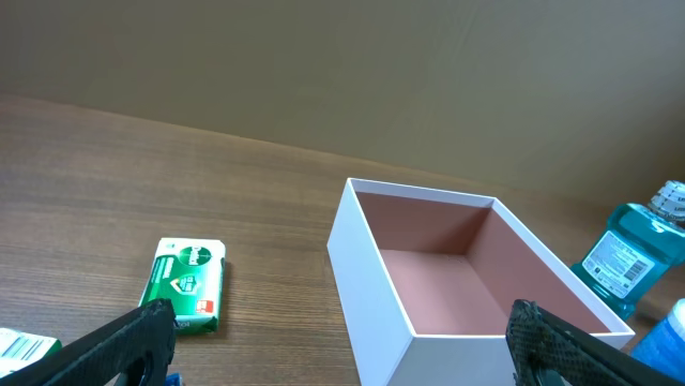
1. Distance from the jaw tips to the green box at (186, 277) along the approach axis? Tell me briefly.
14.9 centimetres or so.
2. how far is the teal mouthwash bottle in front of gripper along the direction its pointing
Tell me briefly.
24.6 centimetres or so.
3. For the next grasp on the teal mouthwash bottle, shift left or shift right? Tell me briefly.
Right, judging by the image.
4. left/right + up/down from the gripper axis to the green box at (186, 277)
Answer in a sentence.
It's 12.5 centimetres left and 11.0 centimetres down.
